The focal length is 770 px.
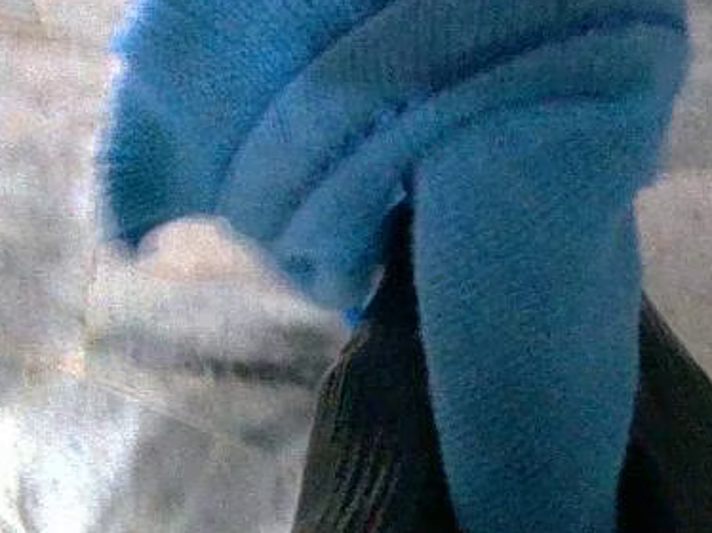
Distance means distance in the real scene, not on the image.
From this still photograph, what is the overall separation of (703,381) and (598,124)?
2.5 centimetres

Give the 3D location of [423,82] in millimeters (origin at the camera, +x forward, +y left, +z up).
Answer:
(64, -6, 15)

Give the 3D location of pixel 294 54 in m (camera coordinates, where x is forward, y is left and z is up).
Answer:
(0.068, 0.005, 0.019)

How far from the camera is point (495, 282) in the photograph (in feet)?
0.187

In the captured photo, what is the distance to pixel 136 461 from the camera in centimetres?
68.4

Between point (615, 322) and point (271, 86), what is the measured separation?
0.036m

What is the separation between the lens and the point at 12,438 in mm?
693

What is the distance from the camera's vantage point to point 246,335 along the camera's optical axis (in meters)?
0.702

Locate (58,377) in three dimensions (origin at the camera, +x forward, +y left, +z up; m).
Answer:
(0.701, 0.255, -0.094)

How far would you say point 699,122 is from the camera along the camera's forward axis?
2.428ft

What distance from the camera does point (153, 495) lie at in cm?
67.8

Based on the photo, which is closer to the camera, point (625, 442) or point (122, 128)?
point (625, 442)

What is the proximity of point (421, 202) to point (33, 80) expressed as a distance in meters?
0.789

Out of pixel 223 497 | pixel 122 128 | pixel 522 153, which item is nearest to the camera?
pixel 522 153

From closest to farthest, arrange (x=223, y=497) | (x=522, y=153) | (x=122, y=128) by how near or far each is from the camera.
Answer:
1. (x=522, y=153)
2. (x=122, y=128)
3. (x=223, y=497)

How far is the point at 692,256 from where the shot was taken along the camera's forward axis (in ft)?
2.364

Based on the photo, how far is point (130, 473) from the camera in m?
0.683

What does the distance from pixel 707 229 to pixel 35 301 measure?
24.85 inches

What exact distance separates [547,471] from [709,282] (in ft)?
2.412

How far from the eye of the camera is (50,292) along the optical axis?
0.718 meters

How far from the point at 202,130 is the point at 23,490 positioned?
689 mm

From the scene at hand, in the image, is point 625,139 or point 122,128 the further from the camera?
point 122,128

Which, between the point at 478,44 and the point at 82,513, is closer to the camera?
the point at 478,44
